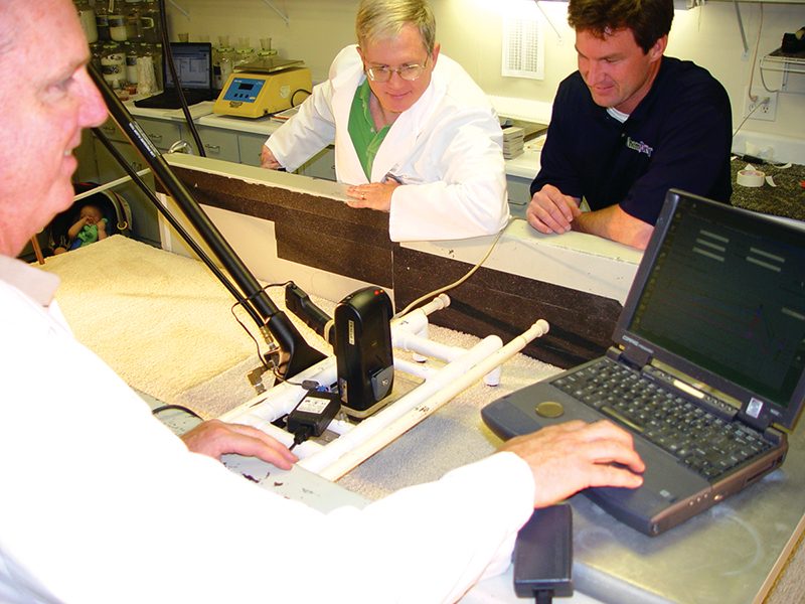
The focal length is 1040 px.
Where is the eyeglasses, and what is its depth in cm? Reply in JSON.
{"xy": [400, 71], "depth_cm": 217.5}
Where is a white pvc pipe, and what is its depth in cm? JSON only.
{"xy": [429, 406], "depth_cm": 156.6}
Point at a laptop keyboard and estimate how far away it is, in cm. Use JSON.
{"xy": [664, 418], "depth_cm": 143.9}
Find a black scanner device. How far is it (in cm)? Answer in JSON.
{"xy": [354, 343], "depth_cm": 158.3}
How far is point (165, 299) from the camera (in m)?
2.128
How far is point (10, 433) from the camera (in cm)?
105.4
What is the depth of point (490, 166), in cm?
204.2
